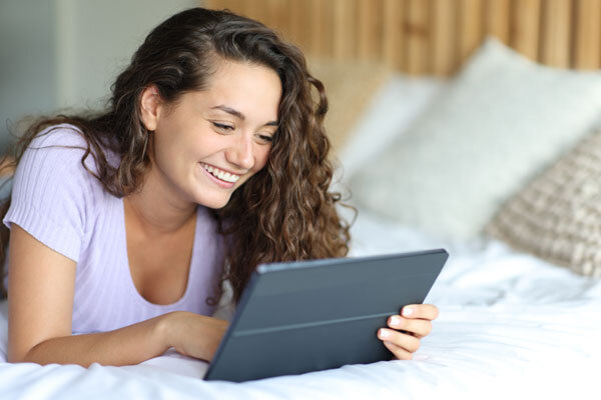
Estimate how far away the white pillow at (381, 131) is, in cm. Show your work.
Endpoints: (436, 78), (342, 179)
True size: about 26.6 cm
Size in pixels = sqrt((436 - 342)^2 + (179 - 78)^2) = 138 px
Focal length: about 1420 px
Depth = focal length * true size / size in pixels = 1420 * 26.6 / 138 = 273.7 cm
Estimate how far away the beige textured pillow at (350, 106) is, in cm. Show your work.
Endpoints: (336, 59), (336, 154)
True size: about 18.8 cm
Size in pixels = 154 - 59 = 95 px
Depth = focal length * true size / size in pixels = 1420 * 18.8 / 95 = 281.0 cm
